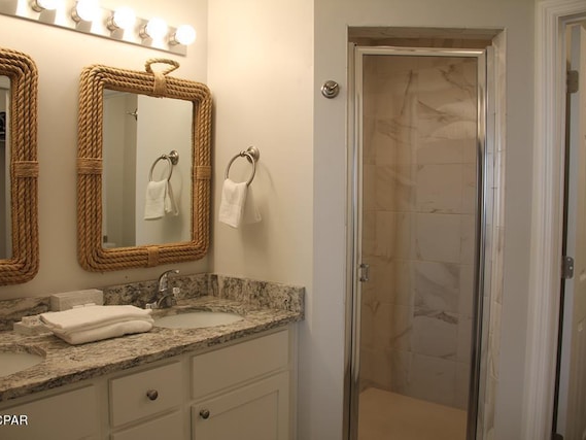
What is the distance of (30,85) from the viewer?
1.71m

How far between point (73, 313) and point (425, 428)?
1778mm

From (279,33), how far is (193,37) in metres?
0.38

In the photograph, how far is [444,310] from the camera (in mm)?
2773

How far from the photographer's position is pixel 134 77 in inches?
79.1

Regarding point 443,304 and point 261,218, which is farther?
point 443,304

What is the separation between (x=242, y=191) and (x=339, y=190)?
0.41 m

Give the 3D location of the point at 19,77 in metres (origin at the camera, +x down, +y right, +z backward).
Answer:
(-0.49, -0.95, -1.69)

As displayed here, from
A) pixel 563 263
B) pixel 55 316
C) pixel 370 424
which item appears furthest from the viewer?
pixel 370 424

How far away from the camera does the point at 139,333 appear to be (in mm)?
1694

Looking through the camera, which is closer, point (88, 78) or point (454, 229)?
point (88, 78)

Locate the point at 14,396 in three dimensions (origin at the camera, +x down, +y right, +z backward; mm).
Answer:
(431, -680, -1199)

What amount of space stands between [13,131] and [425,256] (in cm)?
211

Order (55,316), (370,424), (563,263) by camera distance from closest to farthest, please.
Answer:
(55,316) < (563,263) < (370,424)

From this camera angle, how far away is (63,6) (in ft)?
6.00

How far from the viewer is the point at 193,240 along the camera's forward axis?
2269 millimetres

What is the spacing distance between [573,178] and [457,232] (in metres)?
0.88

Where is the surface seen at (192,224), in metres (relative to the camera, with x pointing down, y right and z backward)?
(0.02, -0.46, -2.27)

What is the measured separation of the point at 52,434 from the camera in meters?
1.29

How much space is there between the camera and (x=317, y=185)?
1.95 m

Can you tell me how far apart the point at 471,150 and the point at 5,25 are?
217cm

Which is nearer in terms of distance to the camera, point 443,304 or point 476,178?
point 476,178

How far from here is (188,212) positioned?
2.27m
